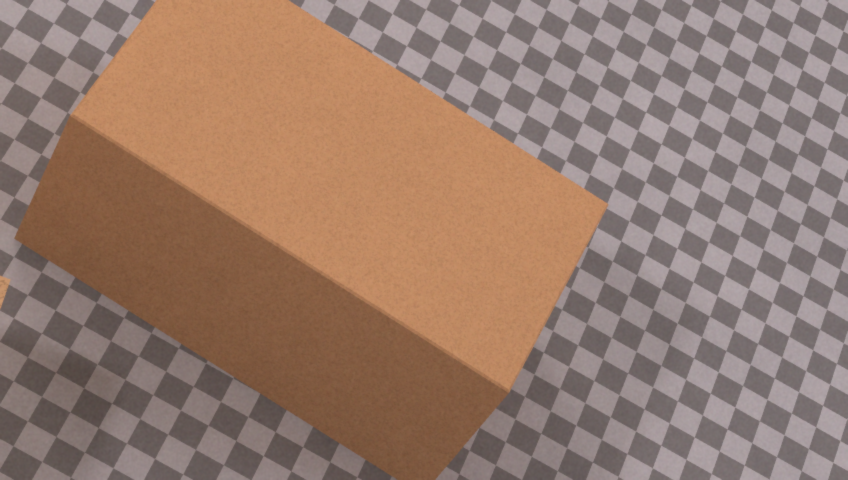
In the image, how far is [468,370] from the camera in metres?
0.912

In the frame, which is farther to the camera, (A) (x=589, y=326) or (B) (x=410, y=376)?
(A) (x=589, y=326)

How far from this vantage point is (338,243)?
3.007 feet

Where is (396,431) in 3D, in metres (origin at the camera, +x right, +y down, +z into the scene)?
(-0.010, 0.073, 0.958)

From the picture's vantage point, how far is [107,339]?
0.967m

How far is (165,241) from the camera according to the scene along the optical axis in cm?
93.3

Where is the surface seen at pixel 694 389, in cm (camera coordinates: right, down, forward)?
(11.4, 6.3, 105.7)

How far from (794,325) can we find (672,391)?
3.00 inches

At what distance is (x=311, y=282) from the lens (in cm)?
91.4

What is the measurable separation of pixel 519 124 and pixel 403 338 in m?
0.207

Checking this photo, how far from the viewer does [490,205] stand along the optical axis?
95.1 centimetres

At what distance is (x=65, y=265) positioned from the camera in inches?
38.25

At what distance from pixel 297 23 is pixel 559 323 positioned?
0.592 ft

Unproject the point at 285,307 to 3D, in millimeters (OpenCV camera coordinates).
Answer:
(-51, 25, 931)

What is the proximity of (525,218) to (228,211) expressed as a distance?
119 millimetres

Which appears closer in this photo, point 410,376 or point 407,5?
point 410,376

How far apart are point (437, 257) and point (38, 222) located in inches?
6.12

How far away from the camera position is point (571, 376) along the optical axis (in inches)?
40.85

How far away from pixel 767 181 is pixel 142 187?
337mm

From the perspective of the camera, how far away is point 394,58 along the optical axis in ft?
3.575
